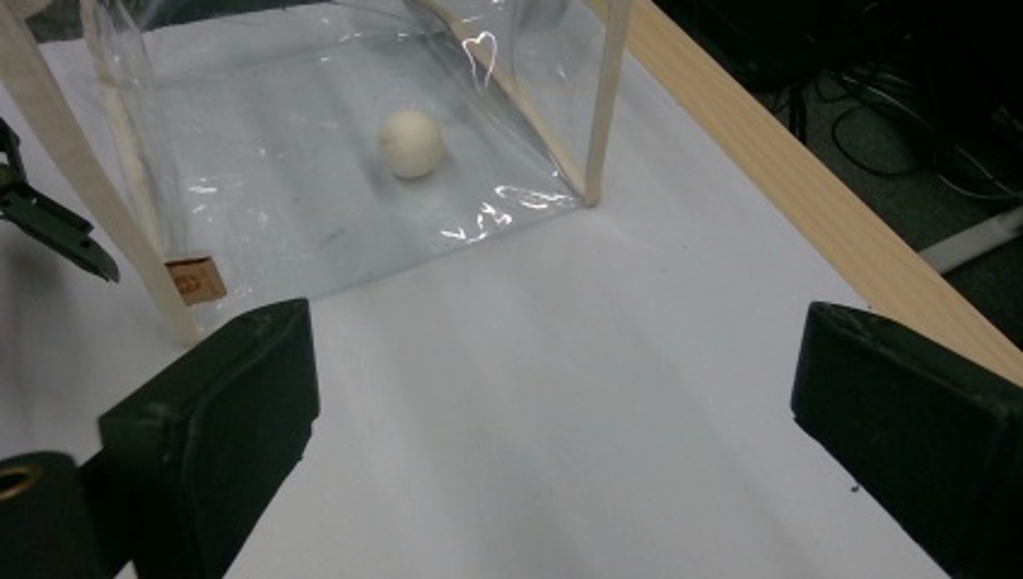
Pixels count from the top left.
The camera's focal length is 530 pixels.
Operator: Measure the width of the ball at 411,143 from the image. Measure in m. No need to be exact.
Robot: 0.04 meters
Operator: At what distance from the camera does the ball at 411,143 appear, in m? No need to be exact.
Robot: 0.33 meters
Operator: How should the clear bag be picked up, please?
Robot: Gently, by its pale straps.
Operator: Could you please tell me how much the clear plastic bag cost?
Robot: I'm sorry, but the photo doesn't show what the bag cost.
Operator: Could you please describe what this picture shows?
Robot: A clear plastic bag with pale straps and a small off-white ball inside rests on a white surface, with dark gripper jaws in the foreground and cables on the floor beyond a wooden edge.
